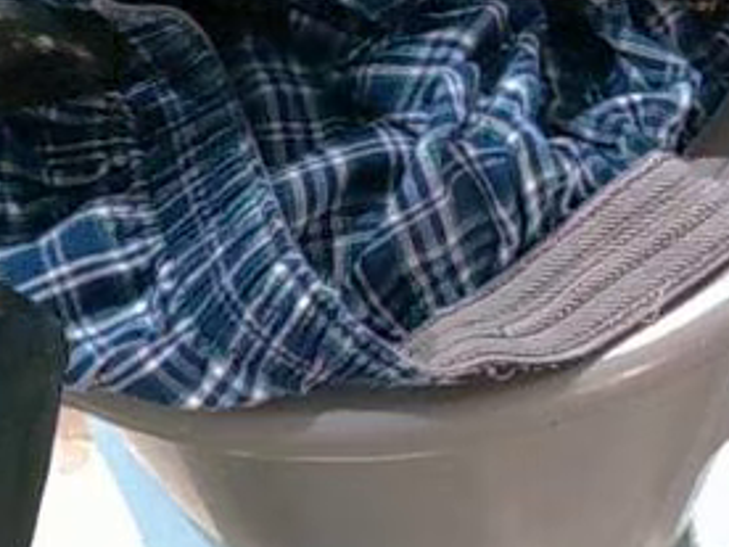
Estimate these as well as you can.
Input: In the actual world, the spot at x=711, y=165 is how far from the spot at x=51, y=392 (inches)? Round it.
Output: ~7 in
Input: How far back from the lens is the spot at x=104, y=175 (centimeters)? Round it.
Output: ~25 cm
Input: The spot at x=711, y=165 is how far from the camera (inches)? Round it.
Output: ~10 in
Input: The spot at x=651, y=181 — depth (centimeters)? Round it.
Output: ~24 cm
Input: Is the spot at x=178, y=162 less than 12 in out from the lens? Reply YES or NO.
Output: YES
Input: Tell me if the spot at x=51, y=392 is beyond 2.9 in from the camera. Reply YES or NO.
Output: YES
